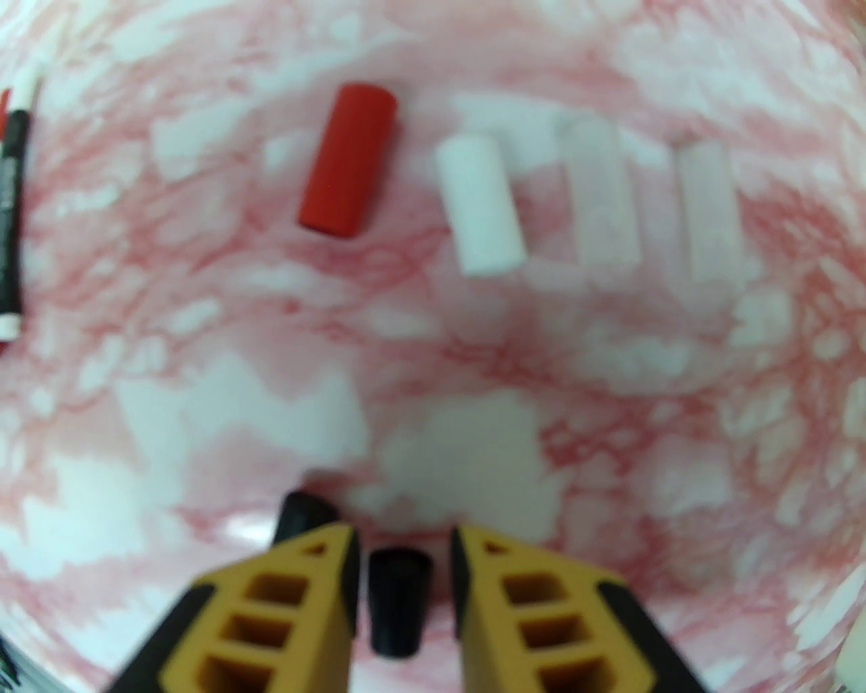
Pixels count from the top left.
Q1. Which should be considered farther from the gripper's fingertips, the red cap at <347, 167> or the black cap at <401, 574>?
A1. red cap

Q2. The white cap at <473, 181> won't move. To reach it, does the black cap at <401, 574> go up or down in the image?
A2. up

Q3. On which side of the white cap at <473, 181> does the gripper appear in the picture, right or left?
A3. left

